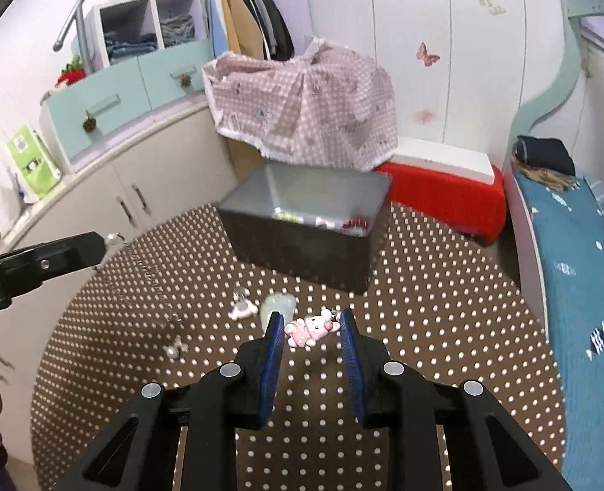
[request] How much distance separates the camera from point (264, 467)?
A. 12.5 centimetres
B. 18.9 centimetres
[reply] A
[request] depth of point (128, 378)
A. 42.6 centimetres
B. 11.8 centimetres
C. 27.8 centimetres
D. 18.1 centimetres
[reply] D
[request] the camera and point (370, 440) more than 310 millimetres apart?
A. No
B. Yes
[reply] A
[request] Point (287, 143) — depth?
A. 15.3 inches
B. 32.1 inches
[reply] B
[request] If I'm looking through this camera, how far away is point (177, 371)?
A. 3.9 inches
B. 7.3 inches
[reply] B
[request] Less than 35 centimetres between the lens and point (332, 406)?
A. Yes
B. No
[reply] A
